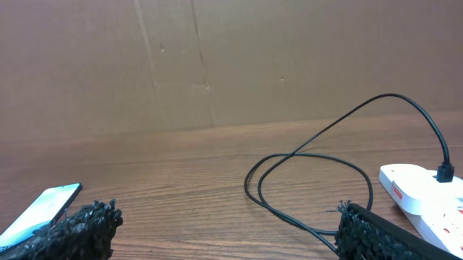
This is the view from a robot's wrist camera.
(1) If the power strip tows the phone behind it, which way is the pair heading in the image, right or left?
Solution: Right
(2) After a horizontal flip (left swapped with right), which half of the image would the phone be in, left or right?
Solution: Right
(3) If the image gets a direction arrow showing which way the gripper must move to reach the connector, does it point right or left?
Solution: Right
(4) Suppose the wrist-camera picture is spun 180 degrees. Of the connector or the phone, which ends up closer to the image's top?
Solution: The phone
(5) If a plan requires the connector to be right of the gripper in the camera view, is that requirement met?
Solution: Yes
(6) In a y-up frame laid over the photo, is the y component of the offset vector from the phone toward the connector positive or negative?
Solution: Positive
